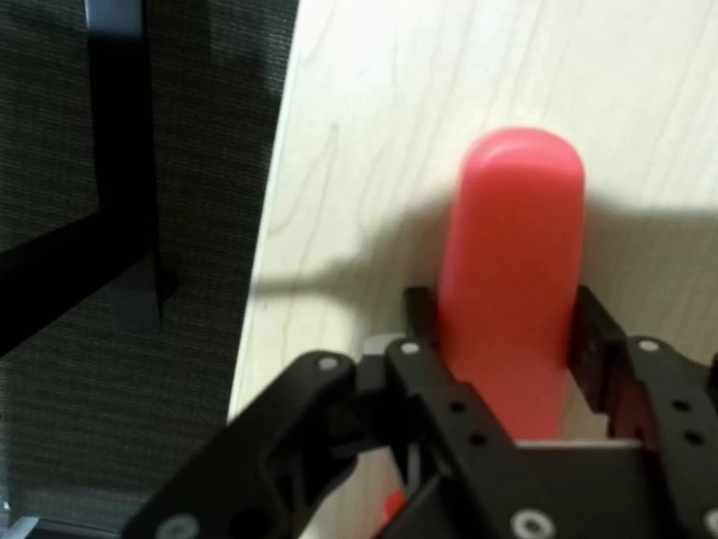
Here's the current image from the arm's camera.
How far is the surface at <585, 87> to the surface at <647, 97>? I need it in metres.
0.018 metres
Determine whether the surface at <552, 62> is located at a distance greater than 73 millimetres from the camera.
Yep
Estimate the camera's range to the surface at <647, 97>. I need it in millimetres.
148 millimetres
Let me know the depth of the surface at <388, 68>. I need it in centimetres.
15.2 centimetres
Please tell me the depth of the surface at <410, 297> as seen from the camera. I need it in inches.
6.1 inches
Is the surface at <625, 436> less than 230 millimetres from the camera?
Yep
